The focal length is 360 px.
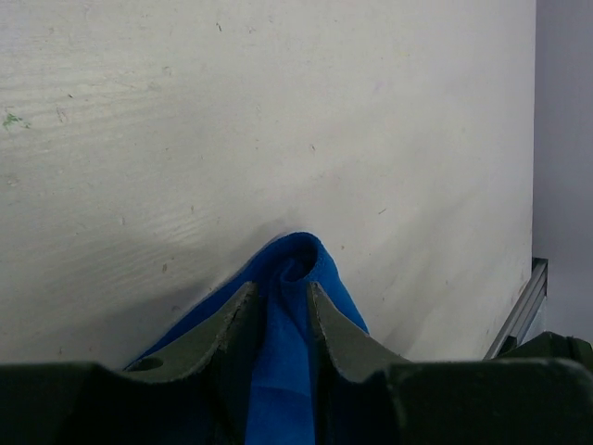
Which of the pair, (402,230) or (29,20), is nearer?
(29,20)

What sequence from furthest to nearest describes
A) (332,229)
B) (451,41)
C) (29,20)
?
(451,41) → (332,229) → (29,20)

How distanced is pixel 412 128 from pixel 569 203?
45.5 centimetres

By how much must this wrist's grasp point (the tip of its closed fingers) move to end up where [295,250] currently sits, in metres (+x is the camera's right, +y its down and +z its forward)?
(0.004, -0.011, 0.043)

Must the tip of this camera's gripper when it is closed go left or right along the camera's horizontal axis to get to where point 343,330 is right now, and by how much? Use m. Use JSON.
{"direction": "right", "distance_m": 0.019}

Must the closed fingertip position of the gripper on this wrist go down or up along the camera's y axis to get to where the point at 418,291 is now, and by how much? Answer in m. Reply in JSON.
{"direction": "down", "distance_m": 0.032}

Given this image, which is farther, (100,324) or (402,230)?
(402,230)

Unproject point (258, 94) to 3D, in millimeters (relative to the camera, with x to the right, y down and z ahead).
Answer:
(-21, -62, 170)

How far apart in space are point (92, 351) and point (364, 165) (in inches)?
7.03

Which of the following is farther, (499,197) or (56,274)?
(499,197)

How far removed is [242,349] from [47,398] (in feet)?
0.25

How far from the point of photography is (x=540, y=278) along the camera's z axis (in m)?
0.63

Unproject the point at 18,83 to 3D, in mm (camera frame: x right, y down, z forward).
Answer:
(-86, -43, 108)

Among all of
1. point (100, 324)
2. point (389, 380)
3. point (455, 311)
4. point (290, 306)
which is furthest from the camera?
point (455, 311)

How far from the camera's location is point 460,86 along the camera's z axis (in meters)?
0.33

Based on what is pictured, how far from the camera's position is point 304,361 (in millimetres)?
177

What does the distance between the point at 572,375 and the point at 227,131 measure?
0.496ft

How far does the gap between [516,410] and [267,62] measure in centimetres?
17.3

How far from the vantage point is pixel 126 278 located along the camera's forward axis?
0.14 metres

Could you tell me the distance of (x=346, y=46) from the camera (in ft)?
0.69

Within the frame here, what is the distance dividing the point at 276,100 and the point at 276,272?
85 millimetres

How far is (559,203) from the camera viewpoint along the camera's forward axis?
1.905ft

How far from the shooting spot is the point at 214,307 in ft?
0.54

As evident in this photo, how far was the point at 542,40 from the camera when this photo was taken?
19.88 inches

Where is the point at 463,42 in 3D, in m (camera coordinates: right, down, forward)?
(0.145, -0.165, 0.322)

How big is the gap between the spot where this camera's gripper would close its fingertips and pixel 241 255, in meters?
0.04

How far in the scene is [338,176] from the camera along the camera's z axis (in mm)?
218
